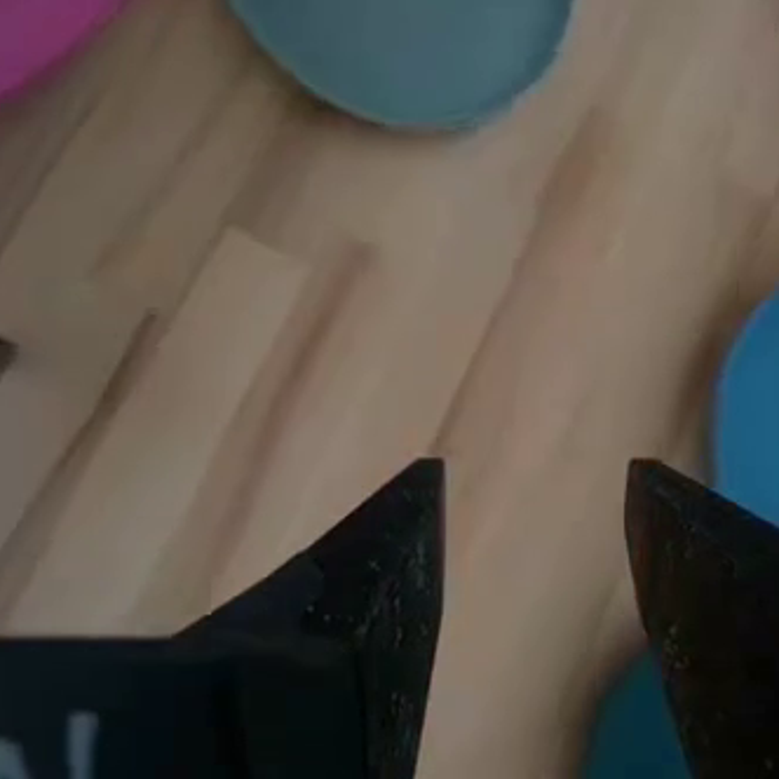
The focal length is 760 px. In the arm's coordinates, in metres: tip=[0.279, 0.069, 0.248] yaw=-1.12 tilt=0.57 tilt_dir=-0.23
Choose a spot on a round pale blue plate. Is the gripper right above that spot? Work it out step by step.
Round pale blue plate: pixel (414, 24)
Going straight down, the gripper lands at: (292, 452)
Error right in the image ≈ 0.052 m
Error up in the image ≈ 0.208 m
Image right, in the arm's axes = (cos(yaw), sin(yaw)) = (cos(-1.12), sin(-1.12)) = (0.436, -0.900)
Image up, in the arm's axes = (-sin(yaw), cos(yaw)) = (0.900, 0.436)
Move = error right × image right + error up × image up = 0.052 × (0.436, -0.900) + 0.208 × (0.900, 0.436) = (0.210, 0.044) m
New position = tip + move = (0.279, 0.069) + (0.210, 0.044) = (0.489, 0.113) m
Length of the move = √(0.210² + 0.044²) = 0.215 m
Lined up (within 0.02 m)? 0.215 ≥ 0.02, so no
